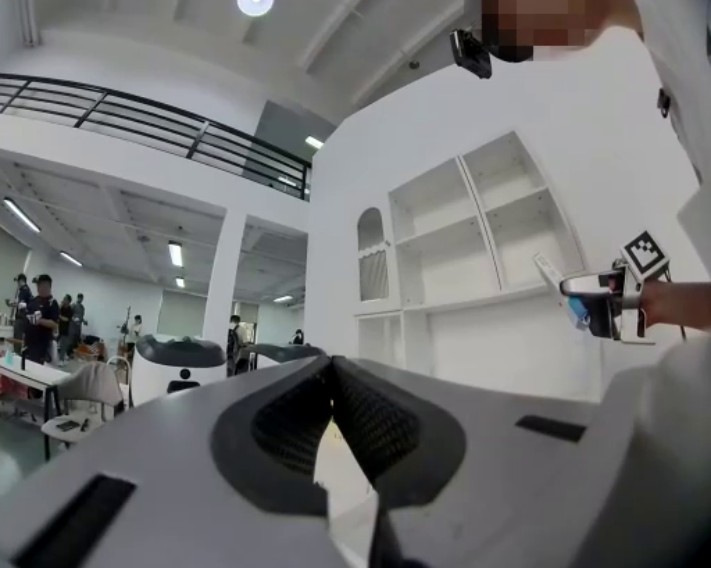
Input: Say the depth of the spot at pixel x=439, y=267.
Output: 109.3 centimetres
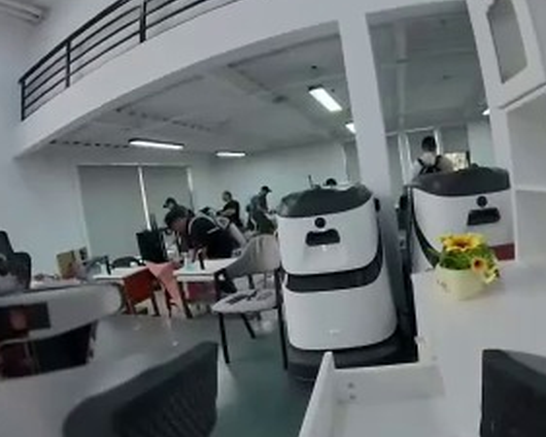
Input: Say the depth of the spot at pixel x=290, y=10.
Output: 202.9 centimetres
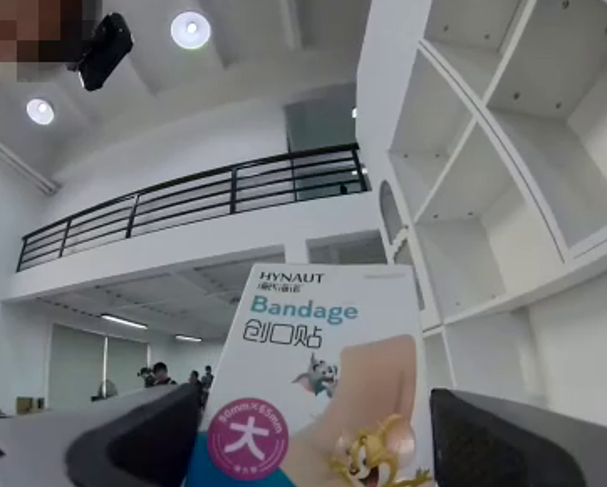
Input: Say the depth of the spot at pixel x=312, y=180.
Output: 293.4 centimetres
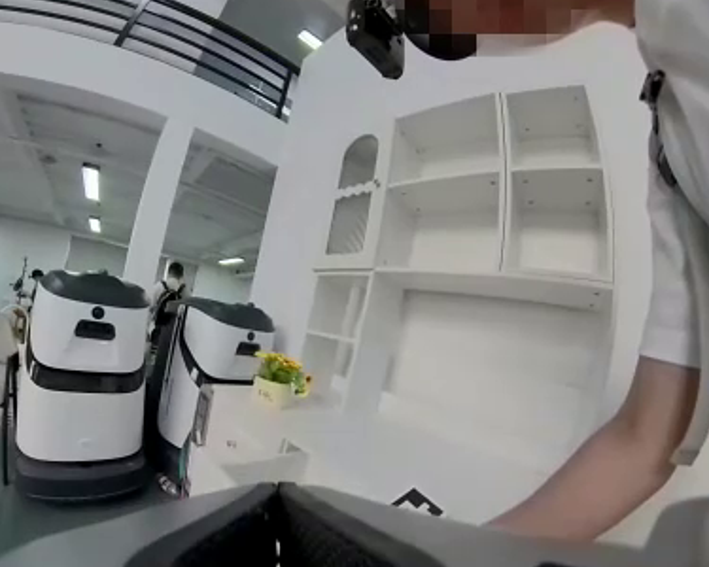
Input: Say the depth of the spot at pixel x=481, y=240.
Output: 108.7 centimetres
